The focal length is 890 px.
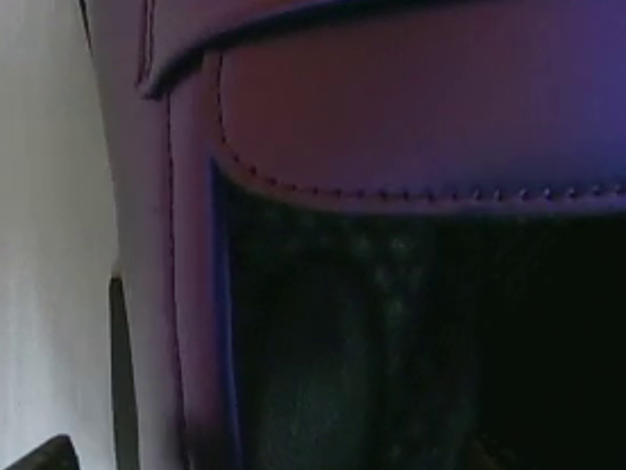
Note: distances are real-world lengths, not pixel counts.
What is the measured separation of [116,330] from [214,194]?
0.281 feet

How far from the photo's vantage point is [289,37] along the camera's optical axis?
0.375 ft

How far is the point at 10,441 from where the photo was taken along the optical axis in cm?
19.8

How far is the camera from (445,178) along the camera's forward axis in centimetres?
10.6

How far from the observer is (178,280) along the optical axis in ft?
0.41

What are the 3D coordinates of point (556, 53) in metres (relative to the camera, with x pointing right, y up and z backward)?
(0.028, 0.021, -0.108)

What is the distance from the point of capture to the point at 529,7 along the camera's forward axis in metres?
0.11

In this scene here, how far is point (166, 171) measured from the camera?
12.8cm

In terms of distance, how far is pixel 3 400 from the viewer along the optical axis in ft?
0.64

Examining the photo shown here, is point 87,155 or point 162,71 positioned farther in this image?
point 87,155

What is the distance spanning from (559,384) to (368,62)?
75 mm

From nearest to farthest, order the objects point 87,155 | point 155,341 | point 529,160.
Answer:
point 529,160, point 155,341, point 87,155

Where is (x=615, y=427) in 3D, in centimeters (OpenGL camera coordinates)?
(4.9, -3.1, -14.4)

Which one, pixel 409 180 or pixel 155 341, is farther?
pixel 155 341

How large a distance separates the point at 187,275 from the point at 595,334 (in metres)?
0.07

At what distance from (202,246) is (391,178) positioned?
0.03m

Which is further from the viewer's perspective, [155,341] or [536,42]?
[155,341]

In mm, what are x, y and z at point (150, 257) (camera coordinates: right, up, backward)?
(-25, -4, -134)

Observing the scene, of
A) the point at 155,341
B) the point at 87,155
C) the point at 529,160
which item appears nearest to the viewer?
the point at 529,160

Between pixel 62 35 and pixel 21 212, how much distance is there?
0.04 meters

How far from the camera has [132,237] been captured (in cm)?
14.0

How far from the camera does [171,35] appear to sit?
122mm

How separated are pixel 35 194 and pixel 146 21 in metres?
0.07
